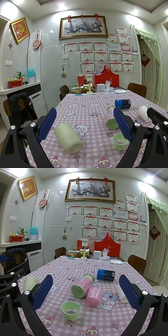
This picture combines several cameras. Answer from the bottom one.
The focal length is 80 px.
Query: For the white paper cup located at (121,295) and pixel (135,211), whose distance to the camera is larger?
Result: pixel (135,211)
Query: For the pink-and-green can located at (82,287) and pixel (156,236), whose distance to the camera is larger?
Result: pixel (156,236)
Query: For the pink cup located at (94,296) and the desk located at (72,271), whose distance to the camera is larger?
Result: the desk
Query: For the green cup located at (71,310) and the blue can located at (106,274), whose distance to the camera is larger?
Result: the blue can
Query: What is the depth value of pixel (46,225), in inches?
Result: approximately 59.9 inches
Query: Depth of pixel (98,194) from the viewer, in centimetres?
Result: approximately 126.2 centimetres
